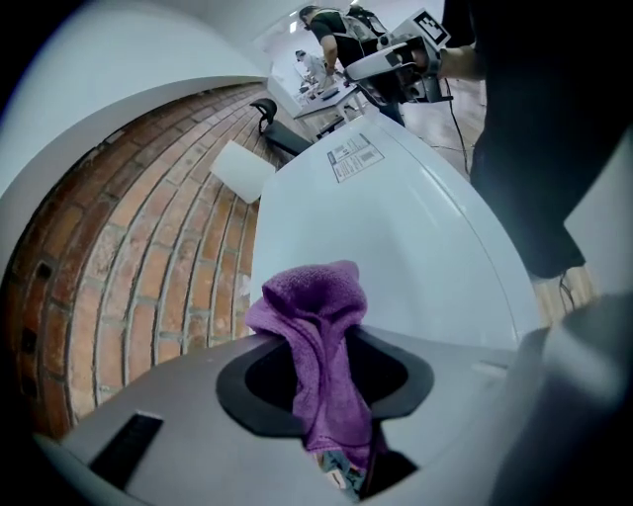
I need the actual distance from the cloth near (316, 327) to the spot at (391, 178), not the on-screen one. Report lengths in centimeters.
It comes to 16.1 centimeters.

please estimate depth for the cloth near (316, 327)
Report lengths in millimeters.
That's 84 millimeters.

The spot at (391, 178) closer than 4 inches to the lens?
no

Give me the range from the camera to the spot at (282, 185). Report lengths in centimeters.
Roughly 27.7 centimeters.

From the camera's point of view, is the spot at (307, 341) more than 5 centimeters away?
yes

